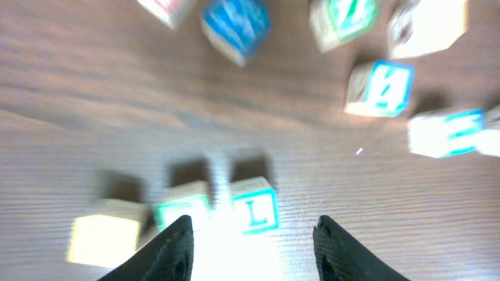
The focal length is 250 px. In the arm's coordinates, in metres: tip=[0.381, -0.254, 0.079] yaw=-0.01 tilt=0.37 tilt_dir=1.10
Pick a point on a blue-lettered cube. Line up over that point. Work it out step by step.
Blue-lettered cube: pixel (254, 200)
Spot straight below the gripper: (230, 175)
Error right in the image ≈ 0.012 m
Error up in the image ≈ -0.009 m
Image right, in the arm's axes = (cos(yaw), sin(yaw)) = (cos(-0.01), sin(-0.01)) = (1.000, -0.010)
Image up, in the arm's axes = (-sin(yaw), cos(yaw)) = (0.010, 1.000)
Move = error right × image right + error up × image up = 0.012 × (1.000, -0.010) + (-0.009) × (0.010, 1.000) = (0.012, -0.009) m
Goal = tip + move = (0.381, -0.254) + (0.012, -0.009) = (0.393, -0.263) m
Distance to move = √(0.012² + (-0.009)²) = 0.015 m
Lined up already (within 0.02 m)? 0.015 < 0.02, so yes
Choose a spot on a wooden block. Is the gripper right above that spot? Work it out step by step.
Wooden block: pixel (427, 23)
Spot straight below the gripper: (230, 175)
Error right in the image ≈ 0.124 m
Error up in the image ≈ 0.100 m
Image right, in the arm's axes = (cos(yaw), sin(yaw)) = (cos(-0.01), sin(-0.01)) = (1.000, -0.010)
Image up, in the arm's axes = (-sin(yaw), cos(yaw)) = (0.010, 1.000)
Move = error right × image right + error up × image up = 0.124 × (1.000, -0.010) + 0.100 × (0.010, 1.000) = (0.125, 0.099) m
Goal = tip + move = (0.381, -0.254) + (0.125, 0.099) = (0.506, -0.155) m
Distance to move = √(0.125² + 0.099²) = 0.159 m
Lined up (within 0.02 m)? 0.159 ≥ 0.02, so no
